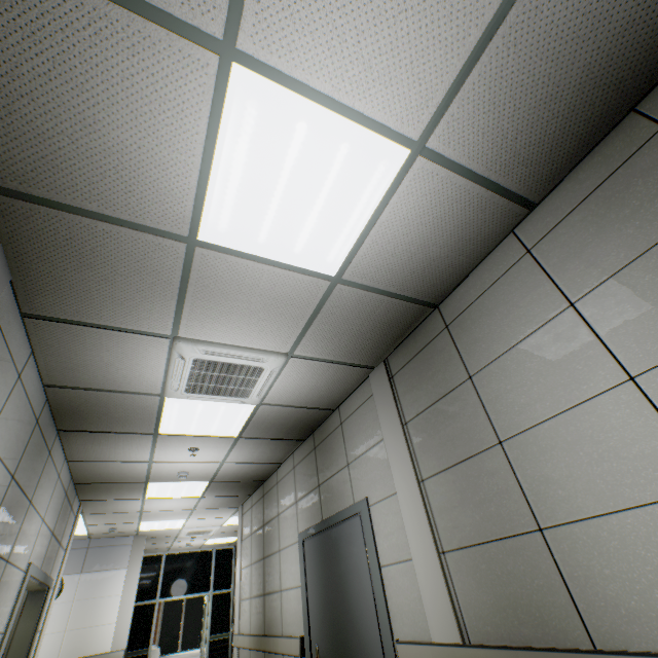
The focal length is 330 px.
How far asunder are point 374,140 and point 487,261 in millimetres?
1305

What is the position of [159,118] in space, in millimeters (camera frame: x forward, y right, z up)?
(1513, -778, 967)

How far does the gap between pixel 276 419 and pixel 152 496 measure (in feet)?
12.0

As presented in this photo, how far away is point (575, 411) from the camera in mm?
1769

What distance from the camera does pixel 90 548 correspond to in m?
7.95

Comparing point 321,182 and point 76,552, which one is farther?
point 76,552

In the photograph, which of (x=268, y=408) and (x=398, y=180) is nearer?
(x=398, y=180)

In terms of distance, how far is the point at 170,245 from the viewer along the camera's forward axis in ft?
6.66

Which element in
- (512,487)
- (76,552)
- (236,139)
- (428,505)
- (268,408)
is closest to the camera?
(236,139)

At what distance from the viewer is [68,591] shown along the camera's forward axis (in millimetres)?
7371

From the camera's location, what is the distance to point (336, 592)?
11.3ft

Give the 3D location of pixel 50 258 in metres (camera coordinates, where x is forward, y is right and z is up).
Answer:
(1.99, -1.68, 0.43)

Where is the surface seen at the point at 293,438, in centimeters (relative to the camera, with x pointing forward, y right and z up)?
(474, -51, -158)

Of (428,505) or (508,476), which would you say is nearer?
(508,476)

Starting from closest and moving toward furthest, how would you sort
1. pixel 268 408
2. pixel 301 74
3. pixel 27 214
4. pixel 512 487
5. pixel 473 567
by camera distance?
1. pixel 301 74
2. pixel 27 214
3. pixel 512 487
4. pixel 473 567
5. pixel 268 408

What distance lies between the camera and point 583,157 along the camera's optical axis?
1.96m

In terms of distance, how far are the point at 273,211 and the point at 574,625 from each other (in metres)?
2.65

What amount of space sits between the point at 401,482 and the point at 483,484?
0.83 m

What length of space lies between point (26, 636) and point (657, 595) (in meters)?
6.74

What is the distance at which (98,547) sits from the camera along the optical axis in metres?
8.02

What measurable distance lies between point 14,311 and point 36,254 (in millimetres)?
569

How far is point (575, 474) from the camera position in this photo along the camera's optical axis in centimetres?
172

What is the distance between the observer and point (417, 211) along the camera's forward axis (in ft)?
6.81
